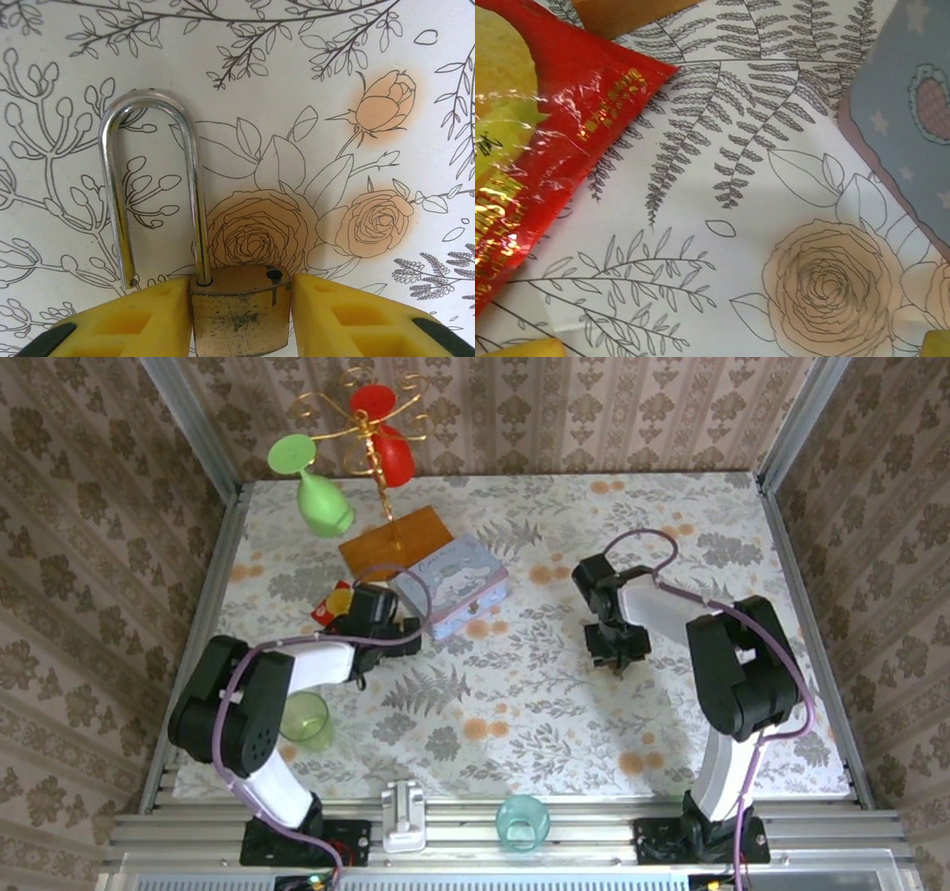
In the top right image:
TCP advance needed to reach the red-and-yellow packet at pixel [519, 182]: 20 mm
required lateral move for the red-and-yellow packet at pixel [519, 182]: left
